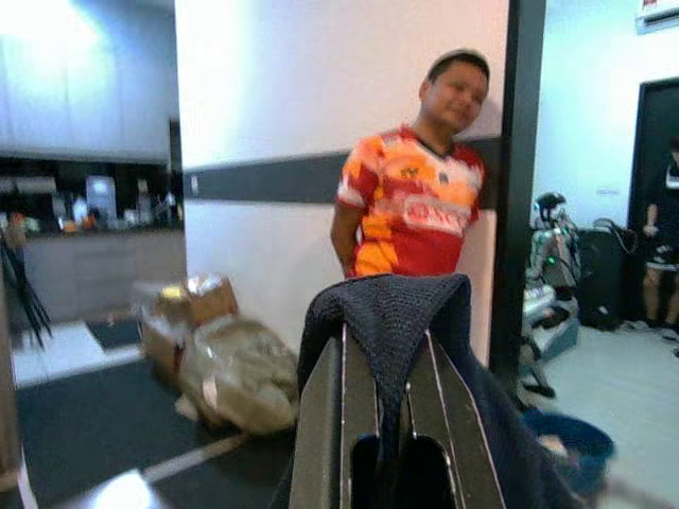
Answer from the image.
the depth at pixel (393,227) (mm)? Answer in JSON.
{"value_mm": 1112}
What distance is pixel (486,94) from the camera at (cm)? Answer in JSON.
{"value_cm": 108.4}
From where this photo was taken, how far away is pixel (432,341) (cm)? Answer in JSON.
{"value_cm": 8.1}
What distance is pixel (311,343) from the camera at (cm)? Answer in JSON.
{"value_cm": 9.4}
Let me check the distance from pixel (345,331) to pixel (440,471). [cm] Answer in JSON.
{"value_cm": 3.0}
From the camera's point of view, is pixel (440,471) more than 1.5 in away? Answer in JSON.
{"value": true}
